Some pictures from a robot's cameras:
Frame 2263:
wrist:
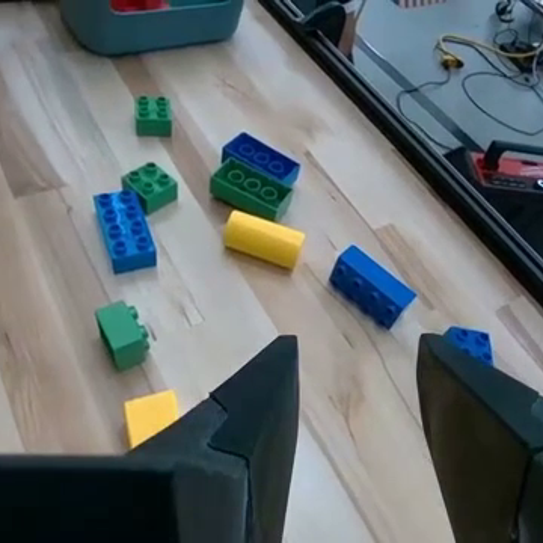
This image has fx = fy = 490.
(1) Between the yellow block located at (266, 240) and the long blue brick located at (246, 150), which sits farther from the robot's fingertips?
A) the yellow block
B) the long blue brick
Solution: B)
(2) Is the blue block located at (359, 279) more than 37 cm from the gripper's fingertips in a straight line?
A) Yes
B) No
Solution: B)
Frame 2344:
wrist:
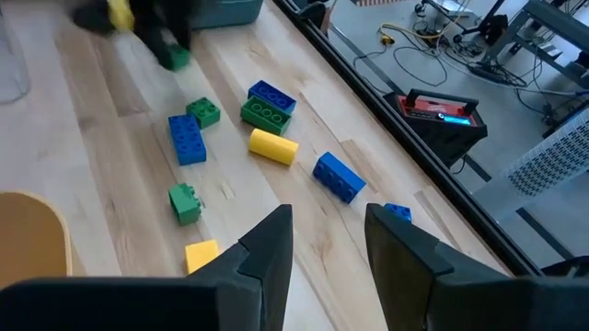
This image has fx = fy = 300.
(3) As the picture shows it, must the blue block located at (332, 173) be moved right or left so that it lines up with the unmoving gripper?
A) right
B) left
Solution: B)
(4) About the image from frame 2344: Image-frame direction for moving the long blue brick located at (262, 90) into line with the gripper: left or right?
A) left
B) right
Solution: B)
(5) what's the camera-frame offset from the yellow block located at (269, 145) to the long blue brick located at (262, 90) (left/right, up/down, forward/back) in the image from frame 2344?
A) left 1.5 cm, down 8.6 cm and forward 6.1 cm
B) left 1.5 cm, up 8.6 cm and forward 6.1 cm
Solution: B)
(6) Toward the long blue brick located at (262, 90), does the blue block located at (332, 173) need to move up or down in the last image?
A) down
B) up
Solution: B)
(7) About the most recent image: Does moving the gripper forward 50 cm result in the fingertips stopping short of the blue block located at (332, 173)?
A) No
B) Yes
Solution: A)
